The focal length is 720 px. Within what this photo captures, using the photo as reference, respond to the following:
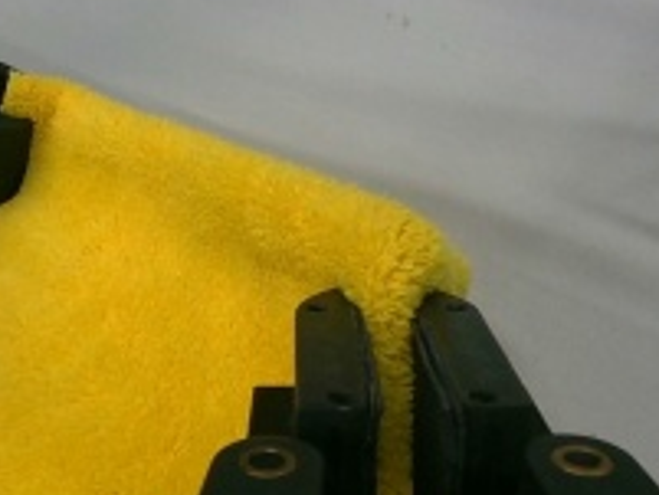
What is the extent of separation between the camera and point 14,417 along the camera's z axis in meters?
0.13

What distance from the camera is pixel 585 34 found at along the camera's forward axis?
0.17 m

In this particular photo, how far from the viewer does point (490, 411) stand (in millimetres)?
73

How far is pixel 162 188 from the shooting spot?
0.15 m

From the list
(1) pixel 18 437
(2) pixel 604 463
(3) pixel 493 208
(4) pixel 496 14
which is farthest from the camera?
(4) pixel 496 14

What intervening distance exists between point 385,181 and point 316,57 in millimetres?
48

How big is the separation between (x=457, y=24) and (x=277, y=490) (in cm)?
14.3

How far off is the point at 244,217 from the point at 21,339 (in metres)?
0.06

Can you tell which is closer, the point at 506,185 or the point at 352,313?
the point at 352,313

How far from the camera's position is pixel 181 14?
218mm

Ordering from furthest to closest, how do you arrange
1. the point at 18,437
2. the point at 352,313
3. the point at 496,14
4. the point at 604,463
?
the point at 496,14 > the point at 18,437 > the point at 352,313 > the point at 604,463

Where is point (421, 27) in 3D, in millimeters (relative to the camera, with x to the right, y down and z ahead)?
(23, -54, 182)

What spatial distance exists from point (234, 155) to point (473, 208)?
0.163ft

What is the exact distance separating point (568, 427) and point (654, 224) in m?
0.04

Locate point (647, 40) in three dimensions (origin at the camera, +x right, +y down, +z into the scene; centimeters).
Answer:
(6.9, -4.4, 15.8)

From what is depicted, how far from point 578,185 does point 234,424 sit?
82mm

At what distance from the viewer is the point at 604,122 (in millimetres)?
150

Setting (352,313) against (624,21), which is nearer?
(352,313)

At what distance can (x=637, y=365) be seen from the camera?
0.393 ft

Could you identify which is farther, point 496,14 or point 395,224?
point 496,14

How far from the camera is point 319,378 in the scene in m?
0.08

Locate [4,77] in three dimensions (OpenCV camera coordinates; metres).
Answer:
(-0.079, -0.041, 0.175)

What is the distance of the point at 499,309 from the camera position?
133mm
